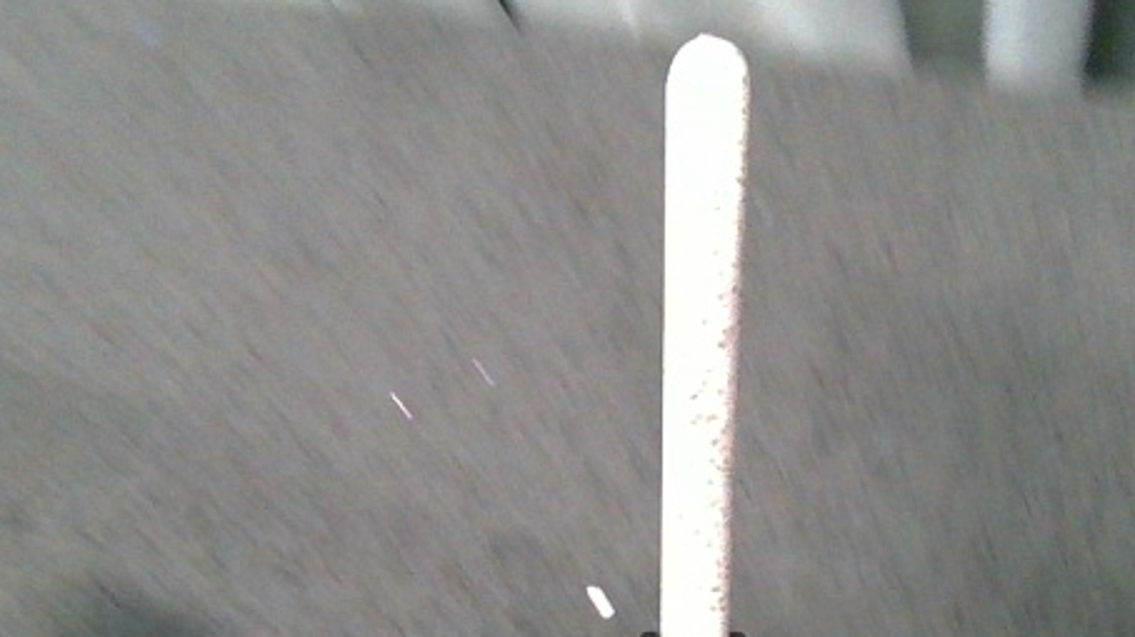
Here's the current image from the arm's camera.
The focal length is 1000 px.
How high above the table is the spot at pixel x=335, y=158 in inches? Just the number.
0.0

